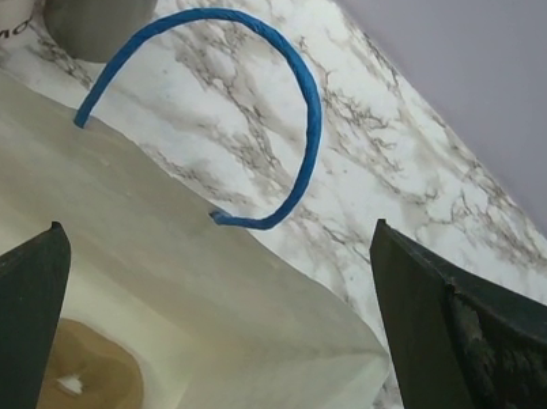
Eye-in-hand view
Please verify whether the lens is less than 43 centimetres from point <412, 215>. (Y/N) N
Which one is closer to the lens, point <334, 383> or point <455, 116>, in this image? point <334, 383>
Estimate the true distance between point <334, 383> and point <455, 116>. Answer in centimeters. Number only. 50.4
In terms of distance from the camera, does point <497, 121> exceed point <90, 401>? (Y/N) Y
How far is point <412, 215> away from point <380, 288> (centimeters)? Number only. 51.0
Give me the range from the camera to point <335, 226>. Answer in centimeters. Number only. 59.1
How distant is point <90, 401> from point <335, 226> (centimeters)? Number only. 30.0
